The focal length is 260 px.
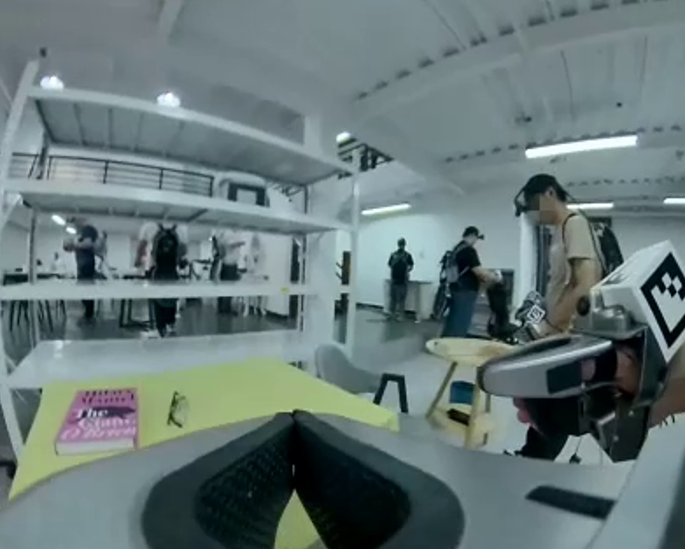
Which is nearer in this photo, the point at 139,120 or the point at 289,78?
the point at 139,120

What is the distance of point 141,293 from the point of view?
91.6cm

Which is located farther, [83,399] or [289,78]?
[289,78]

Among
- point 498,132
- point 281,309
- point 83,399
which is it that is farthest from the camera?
point 281,309

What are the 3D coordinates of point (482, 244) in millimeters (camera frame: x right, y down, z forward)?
(2547, -539, 4723)

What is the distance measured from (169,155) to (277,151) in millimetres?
730

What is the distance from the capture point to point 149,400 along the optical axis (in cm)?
53.5

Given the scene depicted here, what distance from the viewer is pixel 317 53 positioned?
1845mm

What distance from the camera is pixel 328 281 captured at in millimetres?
2289

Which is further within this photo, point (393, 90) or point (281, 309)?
point (281, 309)

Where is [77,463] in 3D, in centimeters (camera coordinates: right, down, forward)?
(-44.3, 34.0, 25.4)

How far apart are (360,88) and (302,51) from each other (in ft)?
2.368

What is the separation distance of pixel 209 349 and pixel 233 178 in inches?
41.14

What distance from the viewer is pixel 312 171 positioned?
185.6 cm

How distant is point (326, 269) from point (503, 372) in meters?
2.089

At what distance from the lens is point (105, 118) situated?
867 millimetres

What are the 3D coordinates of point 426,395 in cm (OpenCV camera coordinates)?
(84.7, 115.7, 246.6)

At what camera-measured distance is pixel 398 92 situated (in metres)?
2.179

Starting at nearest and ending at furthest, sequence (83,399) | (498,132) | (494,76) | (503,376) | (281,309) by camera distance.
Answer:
(503,376) < (83,399) < (494,76) < (498,132) < (281,309)

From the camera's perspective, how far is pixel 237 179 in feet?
4.601

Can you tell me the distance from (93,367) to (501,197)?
5686mm

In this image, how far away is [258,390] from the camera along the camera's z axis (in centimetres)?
72.2

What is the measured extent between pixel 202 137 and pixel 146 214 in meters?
0.594
